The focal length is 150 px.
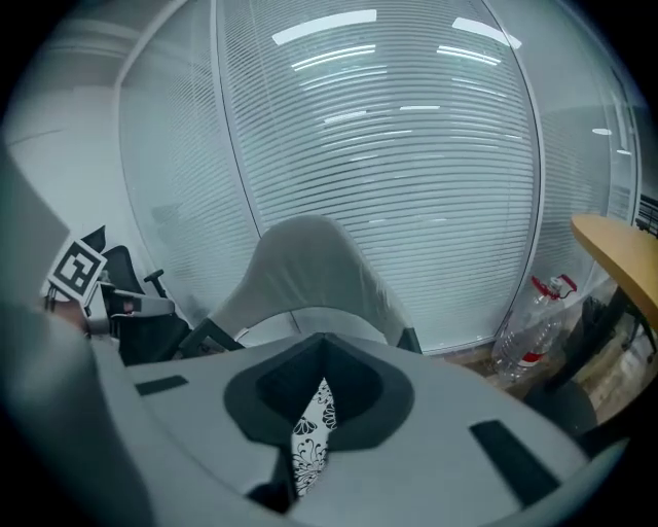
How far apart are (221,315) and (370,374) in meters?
0.451

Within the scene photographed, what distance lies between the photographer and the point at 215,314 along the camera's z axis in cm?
35.4

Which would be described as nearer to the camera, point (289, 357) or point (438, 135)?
point (289, 357)

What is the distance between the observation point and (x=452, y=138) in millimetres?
306

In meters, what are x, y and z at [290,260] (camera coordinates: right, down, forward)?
(-0.110, -0.002, 0.425)

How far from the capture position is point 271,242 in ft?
1.393

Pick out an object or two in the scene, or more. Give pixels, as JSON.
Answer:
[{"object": "cushion", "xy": [307, 433]}]

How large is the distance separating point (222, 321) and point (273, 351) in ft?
1.347

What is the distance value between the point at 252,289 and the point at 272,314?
100 millimetres

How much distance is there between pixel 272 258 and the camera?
1.418ft

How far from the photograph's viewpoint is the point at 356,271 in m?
0.376

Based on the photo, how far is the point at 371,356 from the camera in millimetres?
72

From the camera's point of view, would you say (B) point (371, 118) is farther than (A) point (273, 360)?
Yes

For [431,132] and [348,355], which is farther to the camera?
[431,132]

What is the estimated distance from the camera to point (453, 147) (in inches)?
12.45

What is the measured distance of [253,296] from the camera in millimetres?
438

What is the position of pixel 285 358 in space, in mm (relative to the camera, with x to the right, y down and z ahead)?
(-23, 49, 70)

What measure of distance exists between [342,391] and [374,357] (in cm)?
3.7
